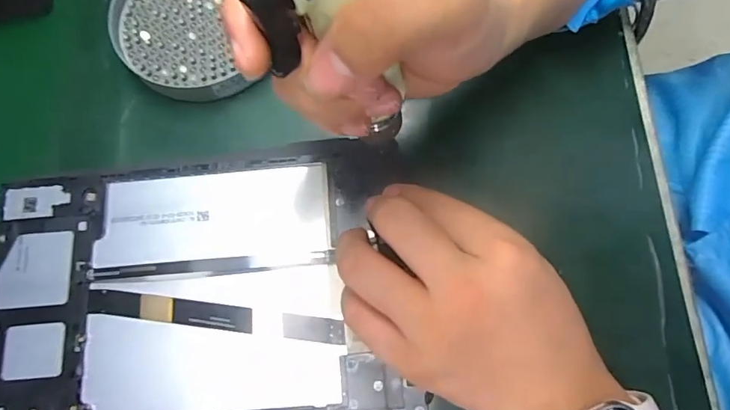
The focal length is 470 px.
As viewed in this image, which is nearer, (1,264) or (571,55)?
(1,264)

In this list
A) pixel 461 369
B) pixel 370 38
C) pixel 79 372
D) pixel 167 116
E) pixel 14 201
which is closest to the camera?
pixel 370 38

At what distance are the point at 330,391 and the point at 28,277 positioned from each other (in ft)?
0.600

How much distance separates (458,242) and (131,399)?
0.623ft

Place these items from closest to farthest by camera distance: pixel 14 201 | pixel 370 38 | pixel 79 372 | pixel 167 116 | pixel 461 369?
pixel 370 38
pixel 461 369
pixel 79 372
pixel 14 201
pixel 167 116

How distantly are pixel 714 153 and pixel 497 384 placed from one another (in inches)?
9.93

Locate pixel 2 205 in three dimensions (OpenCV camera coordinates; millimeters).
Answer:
(-215, 0, 276)

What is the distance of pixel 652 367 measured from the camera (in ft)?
0.859

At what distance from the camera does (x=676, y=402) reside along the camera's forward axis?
256mm

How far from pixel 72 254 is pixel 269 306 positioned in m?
0.119

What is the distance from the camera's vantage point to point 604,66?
1.035ft

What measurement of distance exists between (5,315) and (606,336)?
13.42 inches

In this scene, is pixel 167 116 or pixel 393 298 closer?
pixel 393 298

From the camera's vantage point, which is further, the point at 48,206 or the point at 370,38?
the point at 48,206

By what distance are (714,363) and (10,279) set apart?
1.470 ft

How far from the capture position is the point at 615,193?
30.0 cm

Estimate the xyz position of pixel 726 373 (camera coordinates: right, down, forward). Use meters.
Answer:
(0.243, 0.113, 0.315)

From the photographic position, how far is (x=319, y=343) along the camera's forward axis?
0.251 m

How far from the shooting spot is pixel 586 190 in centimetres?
30.5

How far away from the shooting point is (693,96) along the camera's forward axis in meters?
0.416

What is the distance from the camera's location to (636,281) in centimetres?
28.0

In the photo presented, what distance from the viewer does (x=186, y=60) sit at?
12.35 inches

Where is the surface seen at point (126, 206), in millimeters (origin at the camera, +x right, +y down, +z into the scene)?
(-142, 1, 276)
